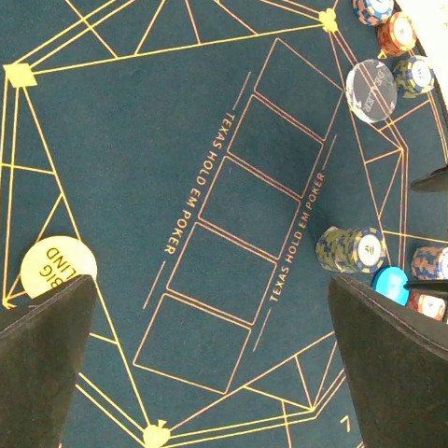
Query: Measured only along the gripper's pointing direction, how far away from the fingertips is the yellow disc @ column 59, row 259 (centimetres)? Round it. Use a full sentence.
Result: To be level with the yellow disc @ column 59, row 259, the gripper must still advance 8cm.
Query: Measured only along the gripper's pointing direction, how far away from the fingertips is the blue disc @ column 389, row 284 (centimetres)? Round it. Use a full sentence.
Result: To be level with the blue disc @ column 389, row 284, the gripper must still advance 14cm.
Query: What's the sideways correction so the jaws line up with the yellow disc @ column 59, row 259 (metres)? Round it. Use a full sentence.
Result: To line the gripper up with the yellow disc @ column 59, row 259, it needs to move 0.11m to the left.
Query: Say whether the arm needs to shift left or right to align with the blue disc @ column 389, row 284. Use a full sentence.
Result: In this image, the blue disc @ column 389, row 284 sits on the gripper's right.
